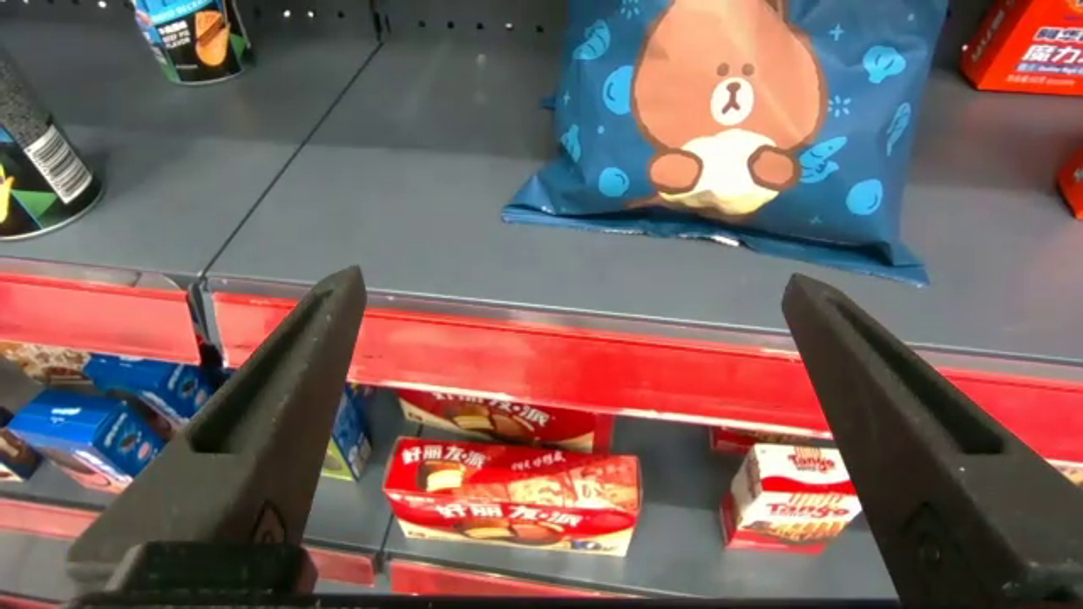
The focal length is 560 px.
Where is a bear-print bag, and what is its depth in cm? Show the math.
Position in the image: (738, 102)
Edges: (556, 114), (910, 140)
Apparent size = √((910 − 556)² + (140 − 114)²) = 355 px
Real size ≈ 17.2 cm
Depth = focal length × real size ÷ apparent size = 560 × 17.2 ÷ 355 = 27.1 cm
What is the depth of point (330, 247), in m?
0.295
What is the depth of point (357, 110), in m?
0.393
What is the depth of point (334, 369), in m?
0.105
